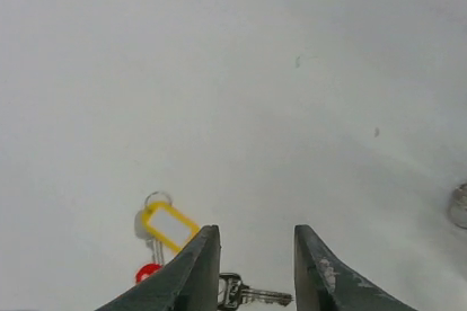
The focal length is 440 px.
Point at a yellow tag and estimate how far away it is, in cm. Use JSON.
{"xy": [162, 220], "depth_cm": 29.6}
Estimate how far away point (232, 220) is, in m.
0.29
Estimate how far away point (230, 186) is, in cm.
30.0
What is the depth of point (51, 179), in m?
0.32
